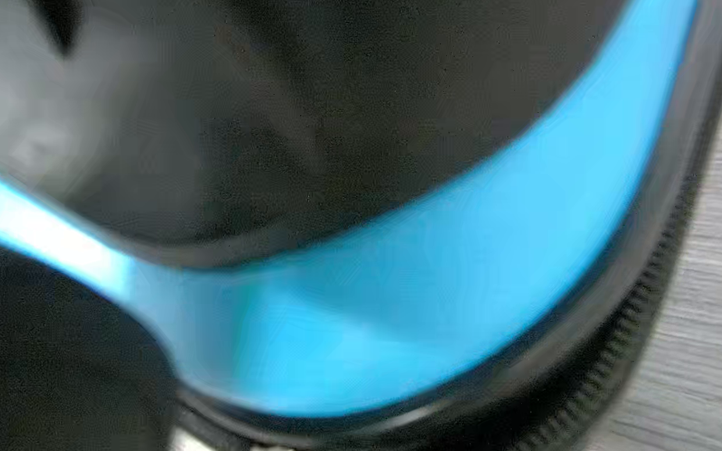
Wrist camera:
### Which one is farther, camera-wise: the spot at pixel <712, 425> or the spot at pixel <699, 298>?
spot at pixel <699, 298>

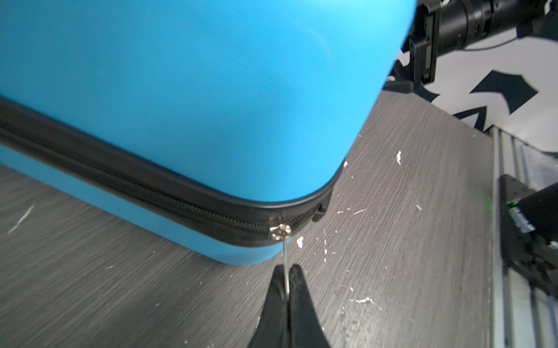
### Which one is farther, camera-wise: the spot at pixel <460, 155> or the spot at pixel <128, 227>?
spot at pixel <460, 155>

